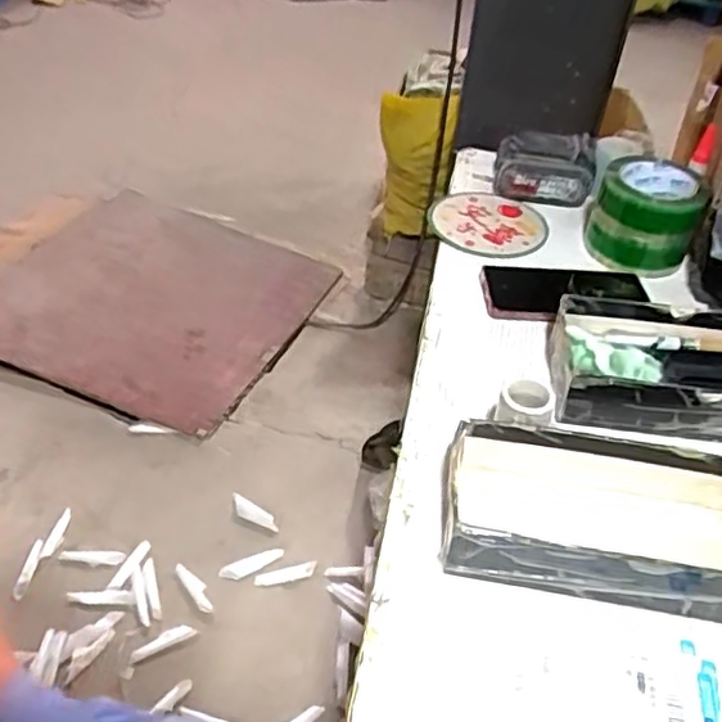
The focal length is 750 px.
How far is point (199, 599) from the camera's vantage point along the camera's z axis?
138.6cm

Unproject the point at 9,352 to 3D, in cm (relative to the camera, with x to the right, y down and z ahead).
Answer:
(-82.3, -2.0, 176.2)

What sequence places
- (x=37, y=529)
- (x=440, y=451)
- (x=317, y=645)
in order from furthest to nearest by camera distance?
1. (x=37, y=529)
2. (x=317, y=645)
3. (x=440, y=451)

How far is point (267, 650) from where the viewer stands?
1332 mm

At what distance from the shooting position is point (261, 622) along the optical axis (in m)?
1.373

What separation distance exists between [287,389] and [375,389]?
0.212 metres

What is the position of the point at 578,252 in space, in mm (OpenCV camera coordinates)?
(240, -120, 828)

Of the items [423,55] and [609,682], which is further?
[423,55]

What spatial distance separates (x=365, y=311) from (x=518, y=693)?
162.2cm

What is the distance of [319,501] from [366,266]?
78.0 centimetres

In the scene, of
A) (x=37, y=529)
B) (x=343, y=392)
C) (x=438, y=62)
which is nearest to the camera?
(x=37, y=529)

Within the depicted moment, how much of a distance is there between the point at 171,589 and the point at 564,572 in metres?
1.079

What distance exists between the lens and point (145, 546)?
1.446 meters

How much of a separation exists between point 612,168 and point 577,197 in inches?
3.20

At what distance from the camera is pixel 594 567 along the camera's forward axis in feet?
1.581

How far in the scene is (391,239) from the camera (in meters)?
1.990

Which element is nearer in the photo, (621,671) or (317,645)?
(621,671)

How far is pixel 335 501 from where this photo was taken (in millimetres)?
1529

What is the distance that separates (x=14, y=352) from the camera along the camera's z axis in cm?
176.3

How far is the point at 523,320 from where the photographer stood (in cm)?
73.3

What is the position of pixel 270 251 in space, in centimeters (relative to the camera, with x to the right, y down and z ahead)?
(-26.0, -31.5, 216.1)

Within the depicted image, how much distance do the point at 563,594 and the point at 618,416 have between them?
176mm

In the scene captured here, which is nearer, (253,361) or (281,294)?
(253,361)
